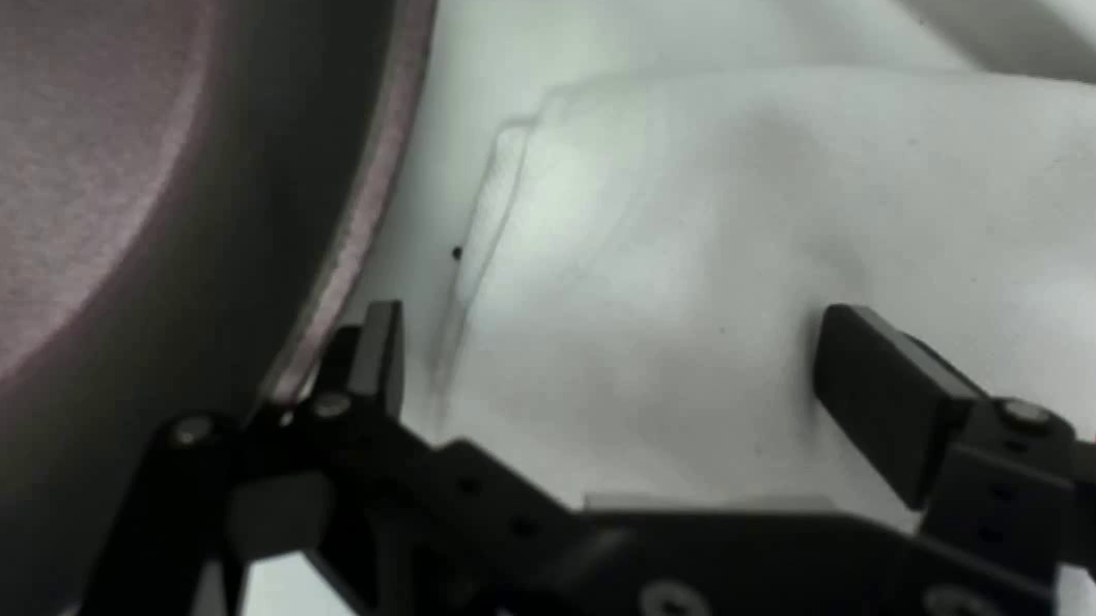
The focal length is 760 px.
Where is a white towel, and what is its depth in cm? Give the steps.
Pixel: (714, 202)
Edge pixels: (775, 495), (794, 70)
Apparent size = √((794 − 775)² + (495 − 70)²) = 425 px
True size ≈ 9.5 cm
Distance from the camera = focal length × true size ÷ apparent size = 760 × 9.5 ÷ 425 = 17.0 cm
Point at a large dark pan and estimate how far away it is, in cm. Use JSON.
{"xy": [134, 36], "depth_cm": 16.2}
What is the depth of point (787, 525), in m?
0.095
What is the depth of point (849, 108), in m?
0.165
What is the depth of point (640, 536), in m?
0.083
